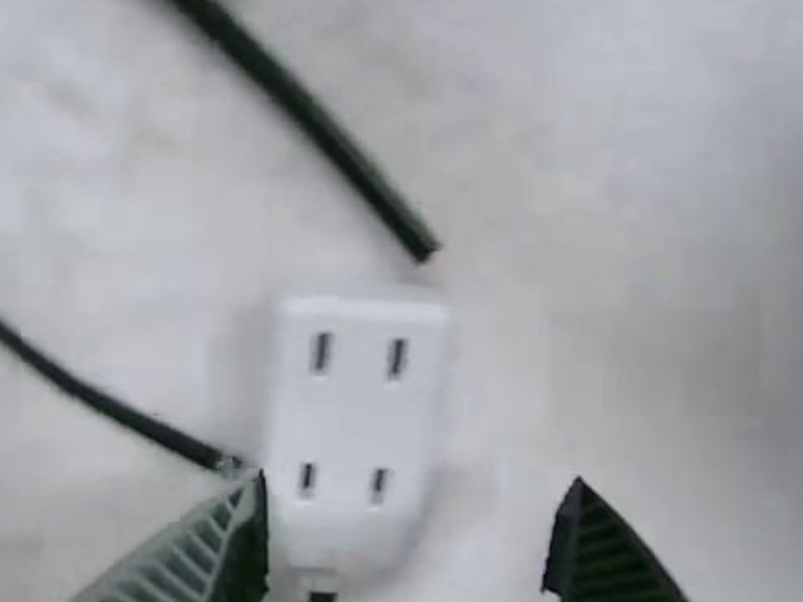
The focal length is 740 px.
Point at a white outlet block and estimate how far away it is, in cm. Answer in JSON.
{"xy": [353, 446], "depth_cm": 13.1}
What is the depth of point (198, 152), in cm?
12.9
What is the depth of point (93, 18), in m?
0.124
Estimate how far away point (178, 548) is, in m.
0.103
